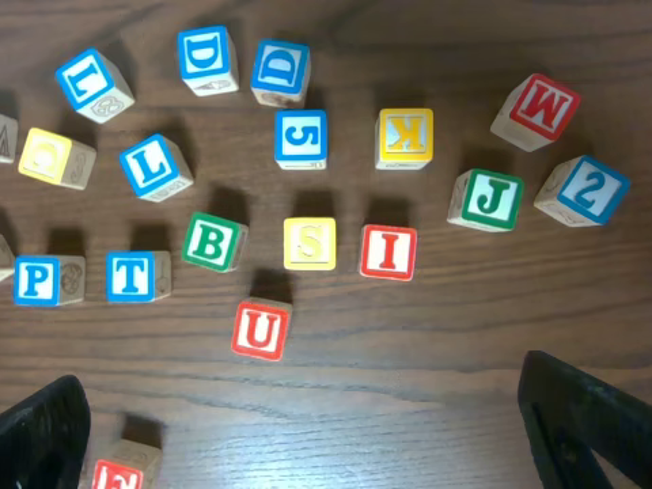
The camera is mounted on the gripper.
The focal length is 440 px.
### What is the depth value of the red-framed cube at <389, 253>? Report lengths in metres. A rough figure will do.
0.25 m

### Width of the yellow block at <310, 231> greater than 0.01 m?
yep

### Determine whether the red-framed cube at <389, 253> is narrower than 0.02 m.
nope

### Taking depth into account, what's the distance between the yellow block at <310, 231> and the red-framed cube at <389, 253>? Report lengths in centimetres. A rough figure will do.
5 cm

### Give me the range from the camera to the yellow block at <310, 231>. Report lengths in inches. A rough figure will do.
10 in

